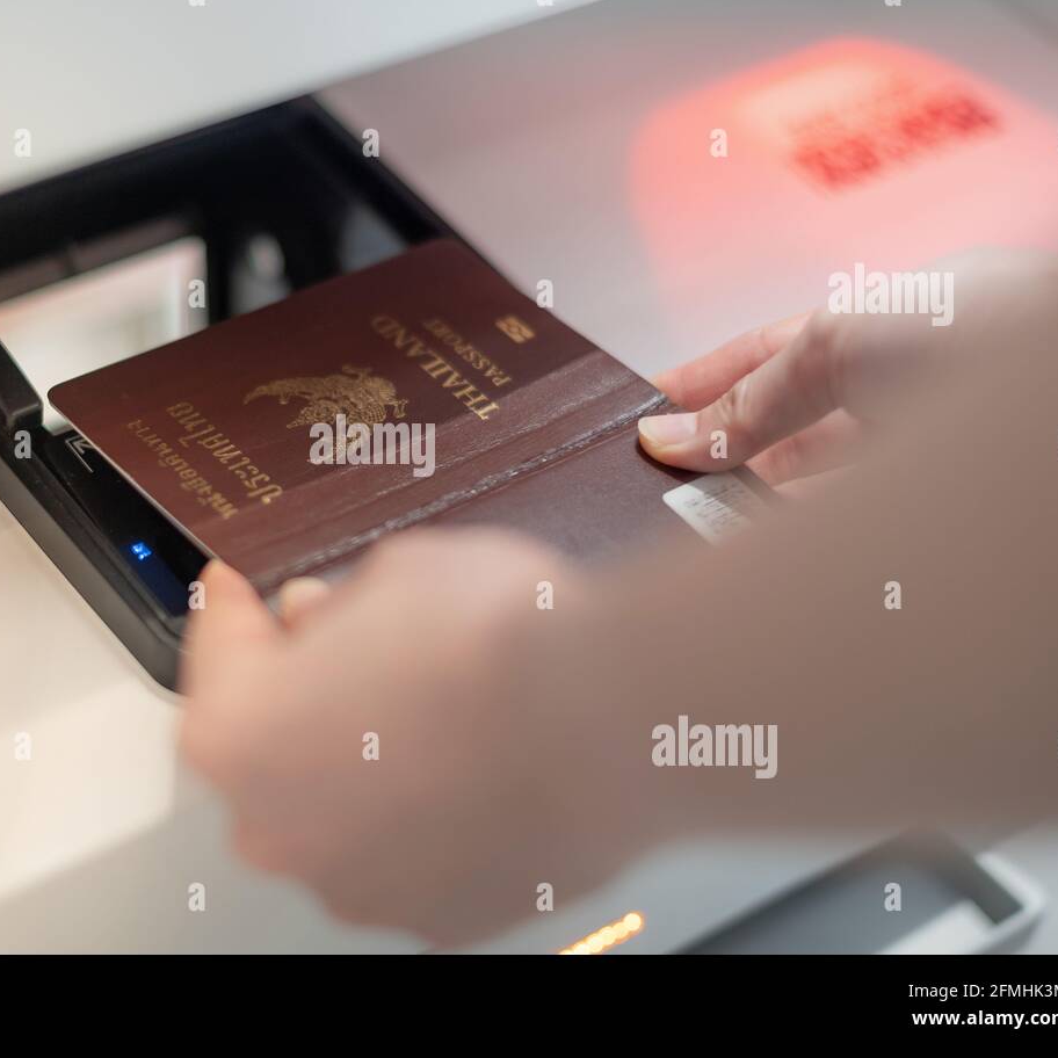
1. Distance from the gold garuda emblem seen at <337, 398> to the thailand passport cover seen at <392, 422> (millimeters)?
16 millimeters.
2. Could you tell me how long the gold garuda emblem seen at <337, 398> is in the real world (millimeters)?
36 millimeters.
3. The thailand passport cover seen at <392, 422> — how long is it (millimeters)?
158 millimeters.
